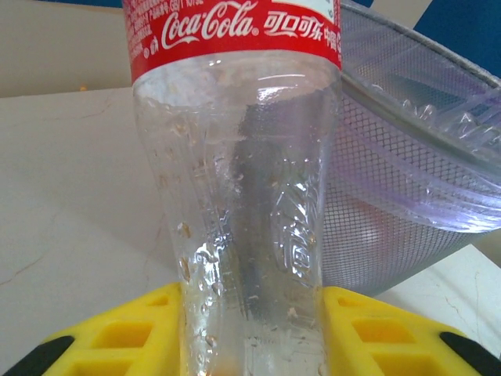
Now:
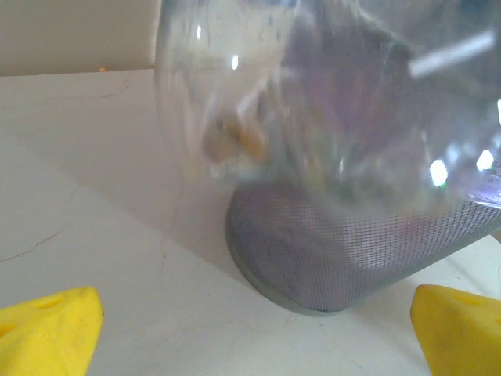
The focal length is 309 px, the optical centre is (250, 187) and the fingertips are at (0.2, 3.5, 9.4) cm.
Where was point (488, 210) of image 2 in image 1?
[450, 233]
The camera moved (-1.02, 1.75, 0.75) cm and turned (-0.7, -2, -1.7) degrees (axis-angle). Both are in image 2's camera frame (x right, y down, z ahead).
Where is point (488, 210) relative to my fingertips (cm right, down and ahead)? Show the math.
Same point in image 1: (450, 233)
Lens distortion: small
With the camera's turn undone = (450, 233) rotated by (0.7, 2, 1.7) degrees = (464, 236)
Disparity in y = 236 - 210 = 26 px
Pixels from centre = 236 - 187 = 49 px
Depth = (focal length × move down - pixels from centre × move ahead) / disparity = (309 × 1.75 - 49 × 0.75) / 26 = (540.75 - 36.75) / 26 = 504 / 26 = 19.4 cm
Right of the camera ≈ 15.1 cm
Down from the camera ≈ 1.5 cm
Offset = (right, down, depth) - fingertips = (15.1, 1.5, 19.4) - (0.2, 3.5, 9.4) = (14.9, -2.0, 10.0) cm
Would the fingertips close on that exact spot? no
